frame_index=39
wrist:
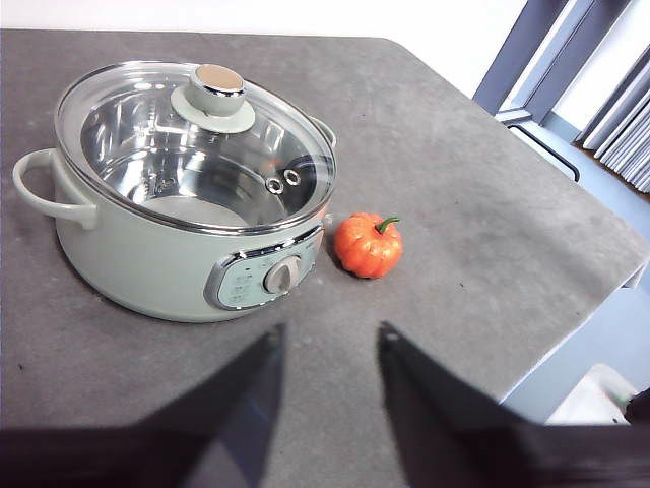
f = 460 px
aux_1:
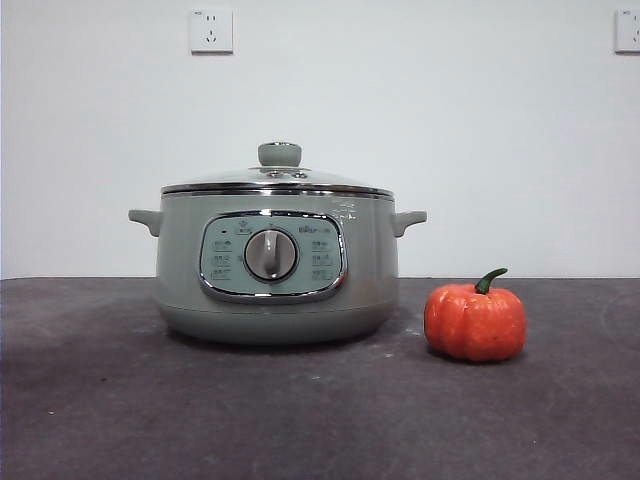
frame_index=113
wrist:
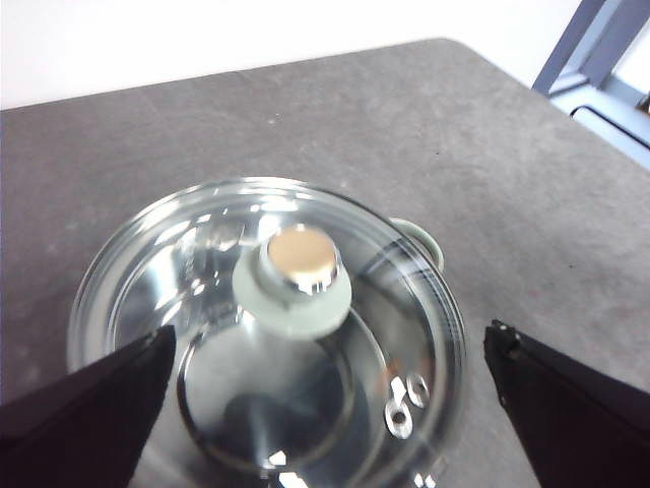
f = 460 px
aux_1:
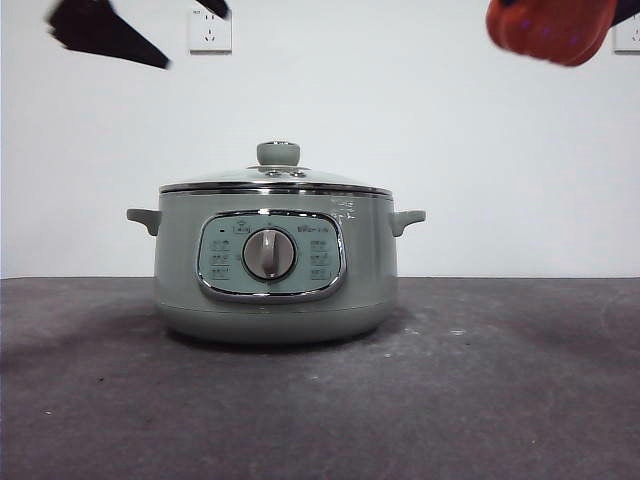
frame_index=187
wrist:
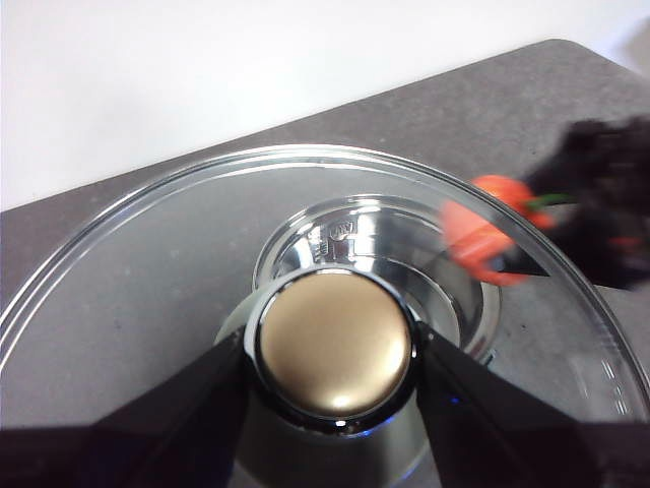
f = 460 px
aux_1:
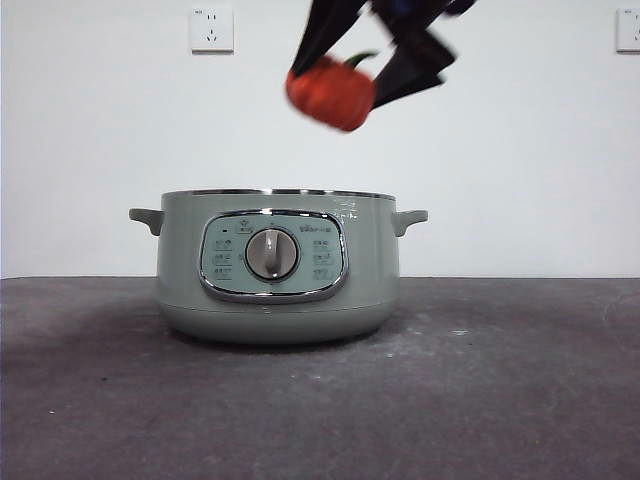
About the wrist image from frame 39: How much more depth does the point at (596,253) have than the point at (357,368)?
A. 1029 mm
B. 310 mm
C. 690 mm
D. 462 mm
B
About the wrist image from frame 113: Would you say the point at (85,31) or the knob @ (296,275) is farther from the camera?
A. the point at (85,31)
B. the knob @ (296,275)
A
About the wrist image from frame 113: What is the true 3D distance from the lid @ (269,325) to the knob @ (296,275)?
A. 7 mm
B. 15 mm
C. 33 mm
C
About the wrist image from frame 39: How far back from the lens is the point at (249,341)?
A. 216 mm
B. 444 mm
B
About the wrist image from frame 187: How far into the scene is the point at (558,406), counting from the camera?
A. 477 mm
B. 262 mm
A
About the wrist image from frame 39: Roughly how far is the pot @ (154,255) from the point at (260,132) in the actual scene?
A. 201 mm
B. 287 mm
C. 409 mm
A
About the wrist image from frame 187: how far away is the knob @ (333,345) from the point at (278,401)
17 mm
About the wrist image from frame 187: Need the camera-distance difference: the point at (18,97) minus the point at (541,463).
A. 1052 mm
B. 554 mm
B
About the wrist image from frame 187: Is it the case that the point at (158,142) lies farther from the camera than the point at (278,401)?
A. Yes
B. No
A
